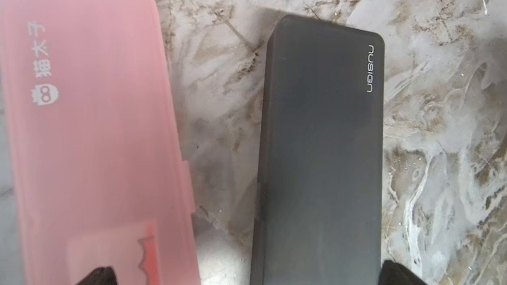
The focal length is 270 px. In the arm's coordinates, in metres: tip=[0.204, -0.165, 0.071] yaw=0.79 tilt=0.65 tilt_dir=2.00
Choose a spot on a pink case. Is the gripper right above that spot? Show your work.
Pink case: pixel (100, 169)
Where the gripper would land: (220, 233)
Offset right in the image ≈ -0.060 m
Offset up in the image ≈ 0.035 m
Image right, in the arm's axes = (cos(yaw), sin(yaw)) = (cos(0.79), sin(0.79)) = (0.704, 0.710)
Image up, in the arm's axes = (-sin(yaw), cos(yaw)) = (-0.710, 0.704)
Move = offset right × image right + offset up × image up = -0.060 × (0.704, 0.710) + 0.035 × (-0.710, 0.704) = (-0.067, -0.018) m
New position = tip + move = (0.204, -0.165) + (-0.067, -0.018) = (0.137, -0.183) m
Length of the move = √((-0.067)² + (-0.018)²) = 0.069 m
Lined up (within 0.02 m)? 0.069 ≥ 0.02, so no
